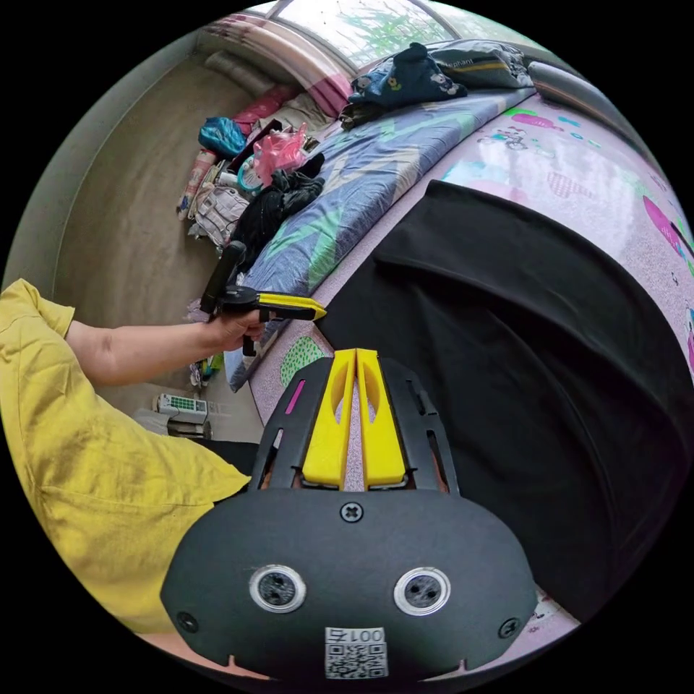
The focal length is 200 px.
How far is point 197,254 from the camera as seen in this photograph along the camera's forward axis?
1.724 meters

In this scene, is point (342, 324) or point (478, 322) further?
point (342, 324)

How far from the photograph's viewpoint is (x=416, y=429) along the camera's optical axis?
71 millimetres

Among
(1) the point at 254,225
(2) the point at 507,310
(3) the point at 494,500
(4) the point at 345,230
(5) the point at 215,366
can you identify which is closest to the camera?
(3) the point at 494,500

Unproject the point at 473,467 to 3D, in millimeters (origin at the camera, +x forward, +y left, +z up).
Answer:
(184, -138, -128)

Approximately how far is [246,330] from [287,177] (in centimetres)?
66.5

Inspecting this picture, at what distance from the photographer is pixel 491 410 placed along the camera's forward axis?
0.192 meters

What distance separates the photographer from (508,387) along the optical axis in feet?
0.615

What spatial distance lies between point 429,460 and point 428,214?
0.400 m

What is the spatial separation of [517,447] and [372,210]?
1.499 ft

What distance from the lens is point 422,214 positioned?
31.4 cm

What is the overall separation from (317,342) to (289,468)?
330mm

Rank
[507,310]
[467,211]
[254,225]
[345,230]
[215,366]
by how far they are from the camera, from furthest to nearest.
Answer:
[215,366]
[254,225]
[345,230]
[467,211]
[507,310]

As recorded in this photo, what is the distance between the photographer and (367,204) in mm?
345

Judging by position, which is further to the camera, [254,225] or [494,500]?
[254,225]

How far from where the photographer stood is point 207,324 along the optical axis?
27.0 cm

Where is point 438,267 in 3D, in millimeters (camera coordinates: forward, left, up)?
(264, -128, 124)

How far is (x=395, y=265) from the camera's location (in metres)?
0.312

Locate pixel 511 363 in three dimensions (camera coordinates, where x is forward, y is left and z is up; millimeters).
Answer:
(190, -185, -12)

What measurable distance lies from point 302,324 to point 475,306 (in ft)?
1.069

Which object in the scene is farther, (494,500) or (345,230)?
(345,230)

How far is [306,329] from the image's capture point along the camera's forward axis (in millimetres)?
411
